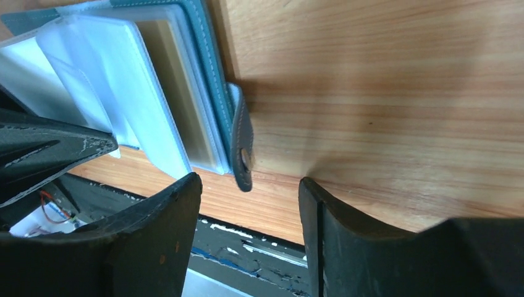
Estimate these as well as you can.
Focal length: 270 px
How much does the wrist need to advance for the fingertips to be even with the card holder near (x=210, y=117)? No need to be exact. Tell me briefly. 18 mm along the approach axis.
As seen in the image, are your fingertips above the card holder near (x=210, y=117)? No.
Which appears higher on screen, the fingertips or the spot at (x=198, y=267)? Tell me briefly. In the shot, the fingertips appear higher than the spot at (x=198, y=267).
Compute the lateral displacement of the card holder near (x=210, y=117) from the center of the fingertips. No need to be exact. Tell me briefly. Roughly 19 mm to the left.
